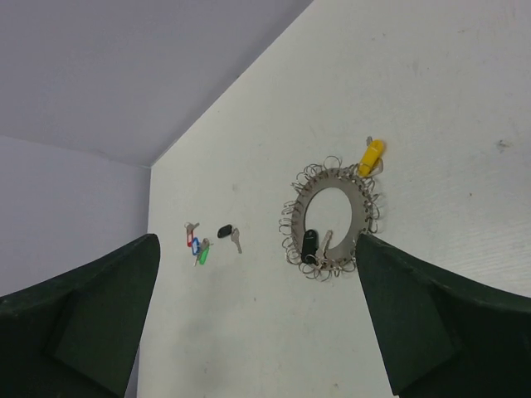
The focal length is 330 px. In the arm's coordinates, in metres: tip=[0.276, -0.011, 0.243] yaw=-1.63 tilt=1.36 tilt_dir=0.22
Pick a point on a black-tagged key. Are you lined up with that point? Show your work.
Black-tagged key: at (310, 242)
Going straight down, the gripper lands at: (474, 277)
Gap right in the image ≈ -0.191 m
Gap up in the image ≈ 0.065 m
Image right, in the arm's axes = (cos(yaw), sin(yaw)) = (cos(-1.63), sin(-1.63)) = (-0.059, -0.998)
Image up, in the arm's axes = (-sin(yaw), cos(yaw)) = (0.998, -0.059)
Move = gap right · image right + gap up · image up = -0.191 · (-0.059, -0.998) + 0.065 · (0.998, -0.059) = (0.076, 0.187) m
Target = tip + move = (0.276, -0.011) + (0.076, 0.187) = (0.352, 0.176) m
Distance to move = √(0.076² + 0.187²) = 0.202 m
Lined up (within 0.02 m)? 0.202 ≥ 0.02, so no
